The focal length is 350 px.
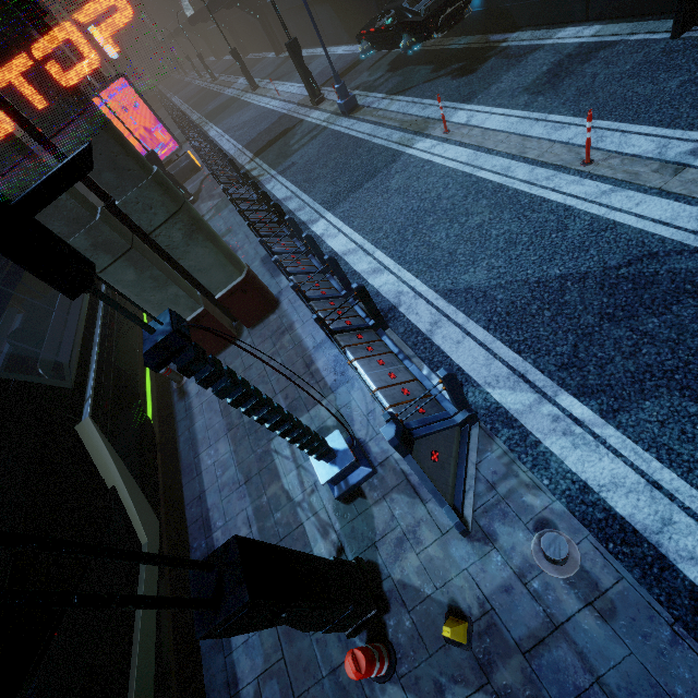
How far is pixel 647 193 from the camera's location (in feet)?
18.9

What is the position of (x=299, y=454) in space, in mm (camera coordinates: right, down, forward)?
(-839, 1780, 5902)

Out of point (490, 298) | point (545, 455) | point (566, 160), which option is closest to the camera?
point (545, 455)

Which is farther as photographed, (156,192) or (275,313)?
(275,313)

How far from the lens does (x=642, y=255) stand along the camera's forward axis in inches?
203

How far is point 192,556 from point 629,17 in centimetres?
1554

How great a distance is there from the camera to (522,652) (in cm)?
343

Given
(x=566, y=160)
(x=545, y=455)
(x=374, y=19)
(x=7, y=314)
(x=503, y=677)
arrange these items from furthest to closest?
(x=374, y=19)
(x=7, y=314)
(x=566, y=160)
(x=545, y=455)
(x=503, y=677)

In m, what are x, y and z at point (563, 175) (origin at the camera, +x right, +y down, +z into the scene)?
(4.20, -3.41, 6.84)

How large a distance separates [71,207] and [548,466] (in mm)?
8061

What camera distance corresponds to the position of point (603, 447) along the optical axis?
4070 millimetres

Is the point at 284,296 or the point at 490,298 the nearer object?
the point at 490,298

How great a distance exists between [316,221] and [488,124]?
5114mm

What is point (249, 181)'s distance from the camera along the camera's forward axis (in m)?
10.7

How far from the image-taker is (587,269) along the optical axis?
214 inches

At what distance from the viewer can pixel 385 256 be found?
783cm

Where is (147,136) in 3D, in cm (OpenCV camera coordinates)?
(-1269, -1338, 2202)

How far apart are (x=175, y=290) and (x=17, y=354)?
17.9ft

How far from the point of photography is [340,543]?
4.79 meters

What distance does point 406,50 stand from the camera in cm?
1210

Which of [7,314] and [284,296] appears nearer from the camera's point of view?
[284,296]

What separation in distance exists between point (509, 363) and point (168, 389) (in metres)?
9.35

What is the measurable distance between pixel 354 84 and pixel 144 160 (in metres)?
13.5
